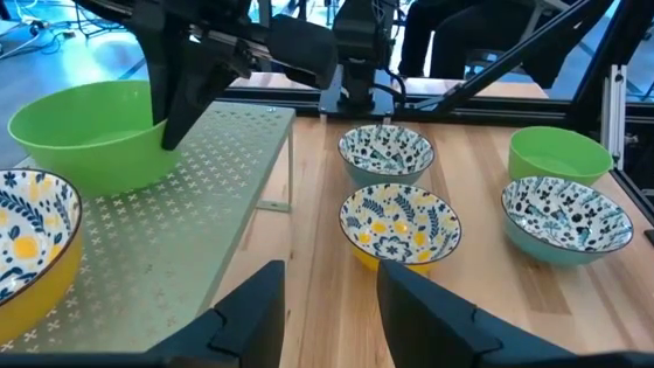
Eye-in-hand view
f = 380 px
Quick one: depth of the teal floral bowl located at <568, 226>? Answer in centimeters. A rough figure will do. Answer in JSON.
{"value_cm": 43}
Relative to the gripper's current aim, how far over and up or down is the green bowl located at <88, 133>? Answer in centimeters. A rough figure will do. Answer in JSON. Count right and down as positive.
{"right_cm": -18, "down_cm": -1}
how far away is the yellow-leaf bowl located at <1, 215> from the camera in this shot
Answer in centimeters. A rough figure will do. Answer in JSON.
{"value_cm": 23}
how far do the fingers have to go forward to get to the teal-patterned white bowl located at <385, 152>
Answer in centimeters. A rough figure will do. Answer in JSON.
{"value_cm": 42}
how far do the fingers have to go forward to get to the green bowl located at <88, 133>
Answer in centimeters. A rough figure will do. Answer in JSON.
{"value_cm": 21}
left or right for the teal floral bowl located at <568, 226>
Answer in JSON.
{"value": "right"}
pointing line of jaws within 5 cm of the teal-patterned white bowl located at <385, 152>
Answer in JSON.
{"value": false}
